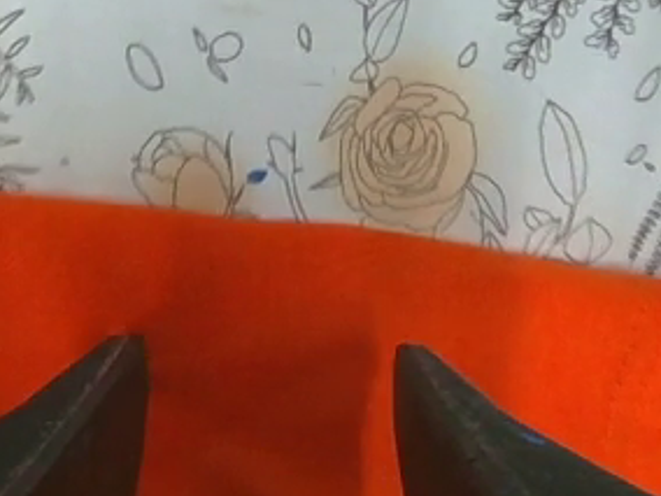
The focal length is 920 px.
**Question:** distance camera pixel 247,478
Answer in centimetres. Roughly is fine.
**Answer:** 16 centimetres or so.

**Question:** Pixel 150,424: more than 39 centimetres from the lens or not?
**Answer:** No

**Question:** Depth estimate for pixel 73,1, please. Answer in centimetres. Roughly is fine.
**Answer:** Maybe 14 centimetres.

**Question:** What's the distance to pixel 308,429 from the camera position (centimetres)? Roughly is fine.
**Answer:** Maybe 16 centimetres.

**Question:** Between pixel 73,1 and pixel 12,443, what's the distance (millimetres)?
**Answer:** 77 millimetres or so.

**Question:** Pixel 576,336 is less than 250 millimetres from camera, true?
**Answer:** Yes

